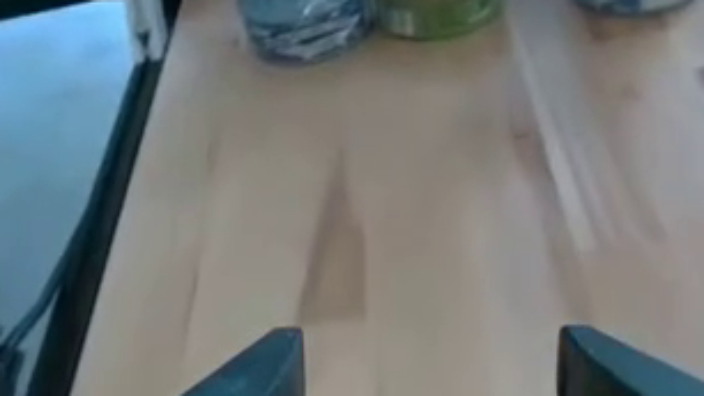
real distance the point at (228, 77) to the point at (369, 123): 11.4 centimetres
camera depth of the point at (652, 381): 8.4 centimetres
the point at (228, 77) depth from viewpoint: 48.3 centimetres
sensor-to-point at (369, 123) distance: 41.9 centimetres
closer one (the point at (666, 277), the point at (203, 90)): the point at (666, 277)
